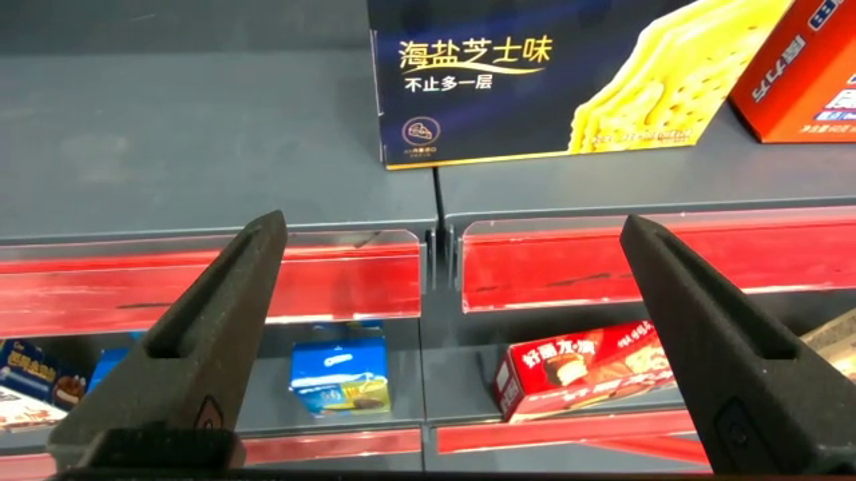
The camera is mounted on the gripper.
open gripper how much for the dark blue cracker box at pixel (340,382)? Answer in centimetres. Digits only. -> 9.7
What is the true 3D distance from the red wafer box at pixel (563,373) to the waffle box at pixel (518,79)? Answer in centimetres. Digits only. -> 34.6
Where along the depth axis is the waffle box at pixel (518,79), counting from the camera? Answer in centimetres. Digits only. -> 17.6
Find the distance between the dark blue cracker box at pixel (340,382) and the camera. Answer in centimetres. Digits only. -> 43.3
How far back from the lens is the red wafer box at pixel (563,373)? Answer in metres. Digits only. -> 0.440
